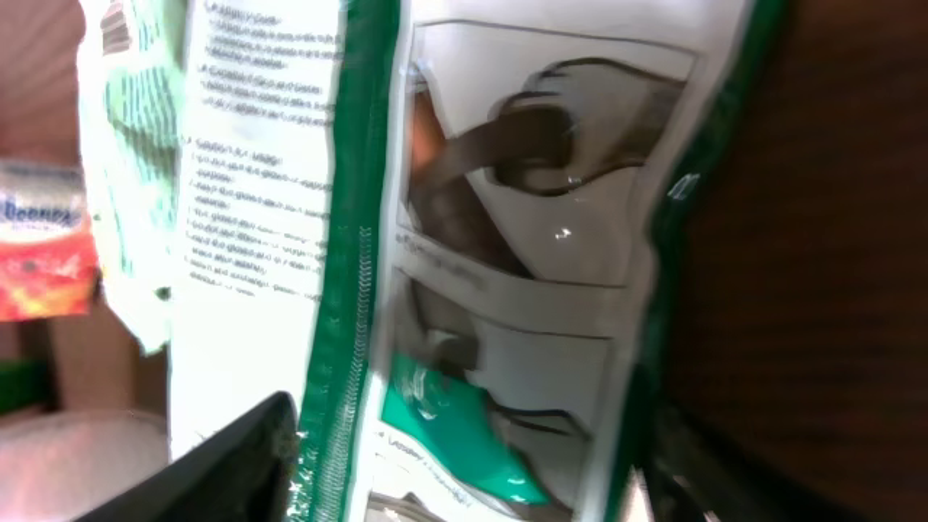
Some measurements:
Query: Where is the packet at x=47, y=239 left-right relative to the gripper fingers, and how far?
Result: 17.9 cm left.
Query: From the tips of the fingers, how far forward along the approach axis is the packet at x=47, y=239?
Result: Around 11.3 cm forward.
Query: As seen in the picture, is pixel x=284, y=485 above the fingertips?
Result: No.
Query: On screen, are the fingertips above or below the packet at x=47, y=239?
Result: The fingertips appear below the packet at x=47, y=239 in the frame.
